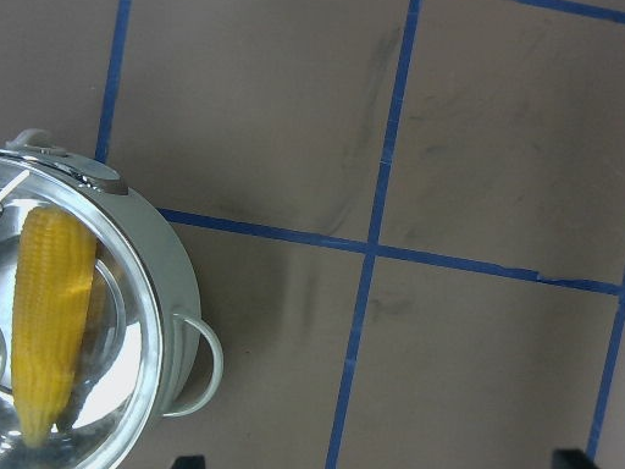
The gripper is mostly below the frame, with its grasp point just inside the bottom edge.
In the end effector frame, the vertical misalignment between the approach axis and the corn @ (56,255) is 3.6 cm up.
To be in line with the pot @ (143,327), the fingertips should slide 13.7 cm to the left.
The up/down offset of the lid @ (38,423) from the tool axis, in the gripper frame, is 8.8 cm down.
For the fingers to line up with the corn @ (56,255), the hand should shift 20.6 cm to the left.
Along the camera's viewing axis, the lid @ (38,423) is 41.3 cm out.
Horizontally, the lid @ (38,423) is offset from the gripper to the left.
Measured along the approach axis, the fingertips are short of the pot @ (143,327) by 21.2 cm.
